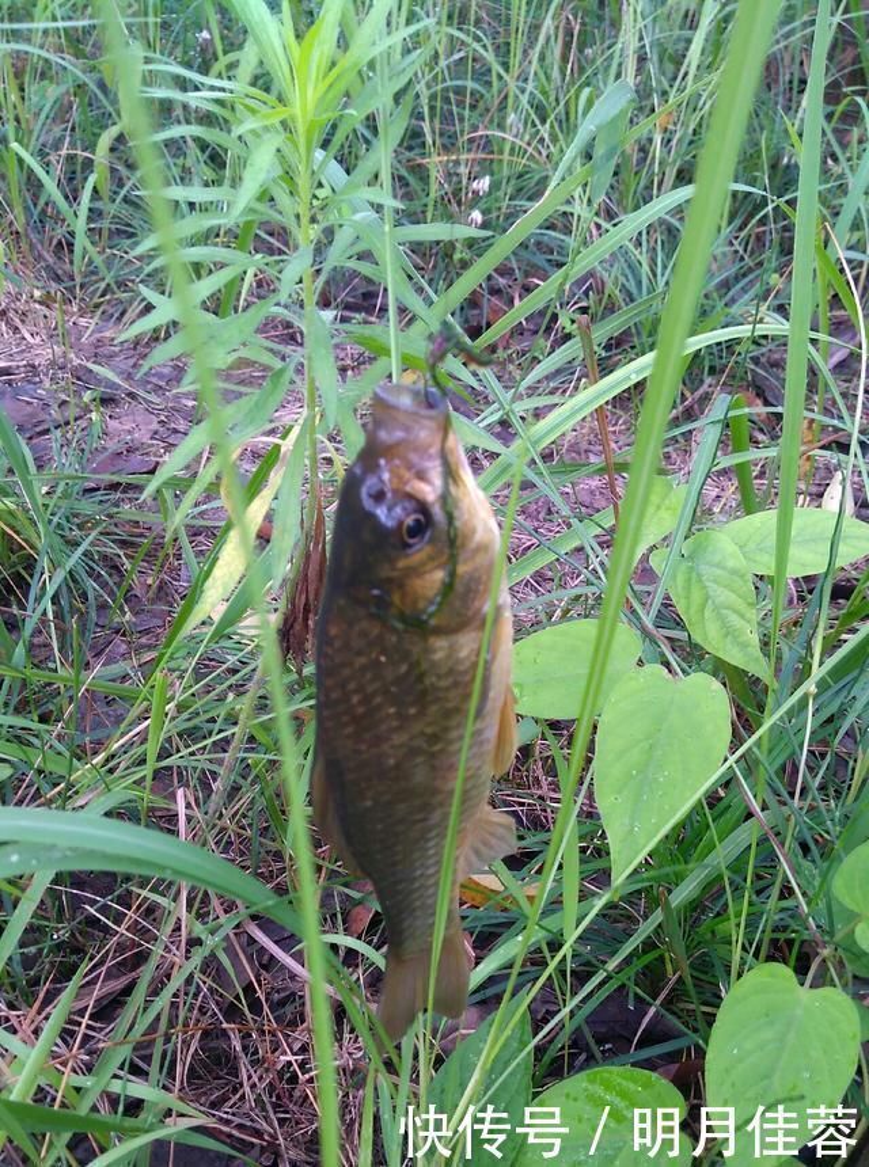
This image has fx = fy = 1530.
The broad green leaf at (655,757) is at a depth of 43.6 centimetres.
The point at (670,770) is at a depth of 43.2 centimetres.
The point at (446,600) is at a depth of 40.1 centimetres.
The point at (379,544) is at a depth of 39.6 centimetres.
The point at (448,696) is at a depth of 40.4 centimetres.
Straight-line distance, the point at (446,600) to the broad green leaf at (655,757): 8.3 centimetres.
